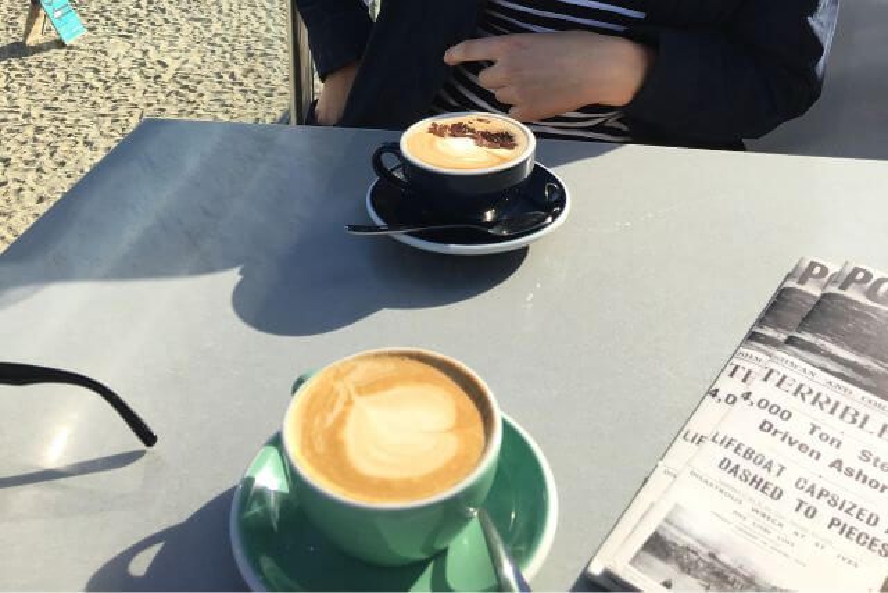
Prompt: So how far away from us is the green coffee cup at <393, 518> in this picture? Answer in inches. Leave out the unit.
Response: 21.7

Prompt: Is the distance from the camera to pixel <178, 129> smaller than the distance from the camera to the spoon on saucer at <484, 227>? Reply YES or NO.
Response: NO

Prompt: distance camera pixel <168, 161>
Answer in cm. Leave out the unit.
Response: 89.0

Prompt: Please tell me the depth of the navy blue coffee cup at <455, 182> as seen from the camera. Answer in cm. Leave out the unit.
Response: 77.3

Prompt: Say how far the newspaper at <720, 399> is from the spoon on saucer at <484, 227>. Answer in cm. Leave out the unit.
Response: 19.4

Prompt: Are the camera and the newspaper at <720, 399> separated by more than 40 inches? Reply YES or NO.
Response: NO

